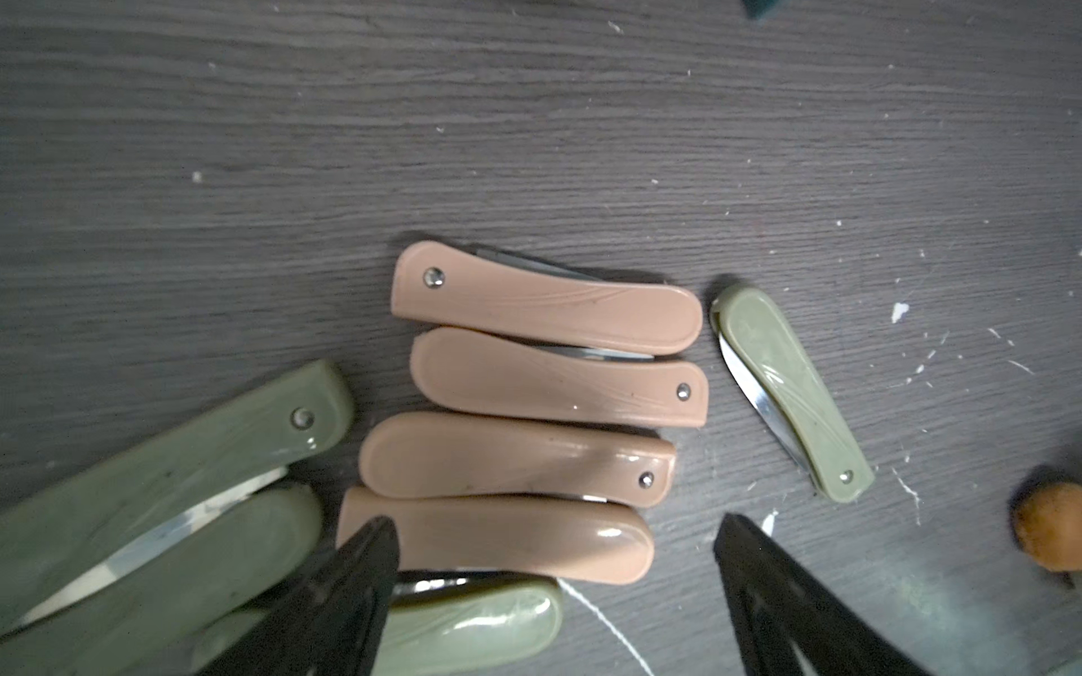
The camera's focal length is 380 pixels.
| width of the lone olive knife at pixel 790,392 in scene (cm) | 2.6 |
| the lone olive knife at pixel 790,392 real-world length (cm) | 9.8 |
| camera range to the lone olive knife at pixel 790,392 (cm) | 14.1 |
